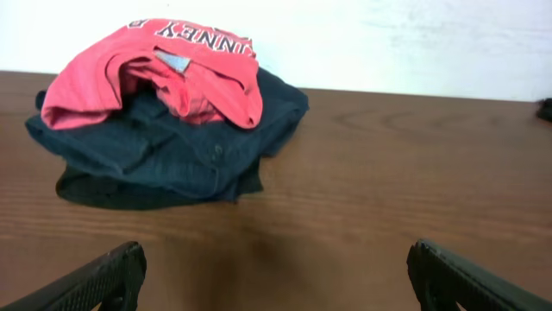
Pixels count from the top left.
> Based on this photo, does the end effector appear left of the navy garment at (150, 150)?
no
> to line up with the red shirt at (208, 93), should the gripper go left or right?
left
> is the red shirt at (208, 93) down or up from the navy garment at (150, 150) in the photo? one word answer
up
> Would 30 centimetres of travel straight ahead put the fingertips short of the navy garment at (150, 150)?
no
